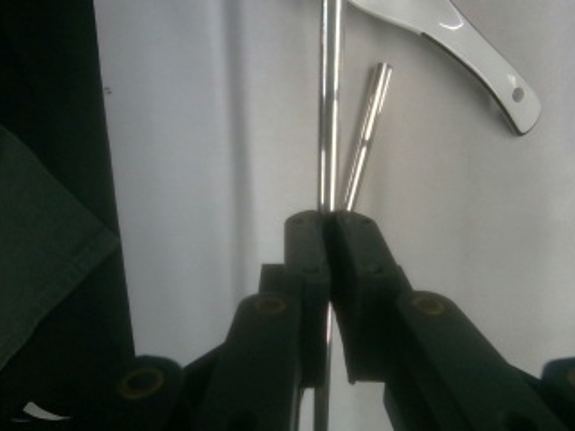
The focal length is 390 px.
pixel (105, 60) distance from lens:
6.1 inches
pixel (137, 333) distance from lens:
6.6 inches
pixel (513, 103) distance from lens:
6.6 inches
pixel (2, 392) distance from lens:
8.5 inches
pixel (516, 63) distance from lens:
7.0 inches
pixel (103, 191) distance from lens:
8.2 inches
